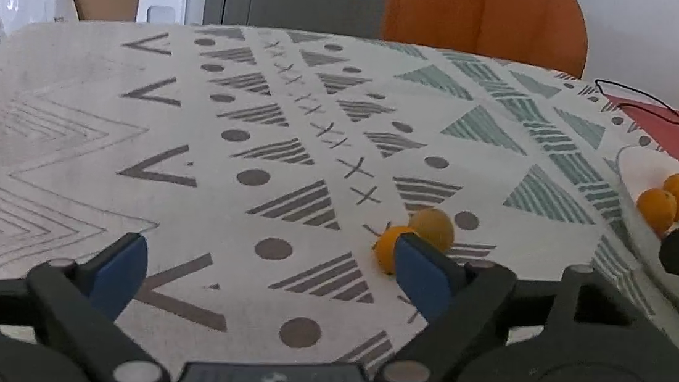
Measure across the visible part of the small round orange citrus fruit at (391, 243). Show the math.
Physical size ~ 2.2 cm
Edge pixels: (380, 266), (400, 226)
Apparent size = sqrt((400 - 380)**2 + (266 - 226)**2) = 45 px
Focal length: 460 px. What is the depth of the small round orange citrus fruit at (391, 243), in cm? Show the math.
Depth = focal length * physical size / apparent size = 460 * 2.2 / 45 = 22.5 cm
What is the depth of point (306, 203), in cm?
24.8
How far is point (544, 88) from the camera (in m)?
0.473
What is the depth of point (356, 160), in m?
0.283
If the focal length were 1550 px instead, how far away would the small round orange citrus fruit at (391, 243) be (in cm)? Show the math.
Depth = focal length * physical size / apparent size = 1550 * 2.2 / 45 = 75.8 cm
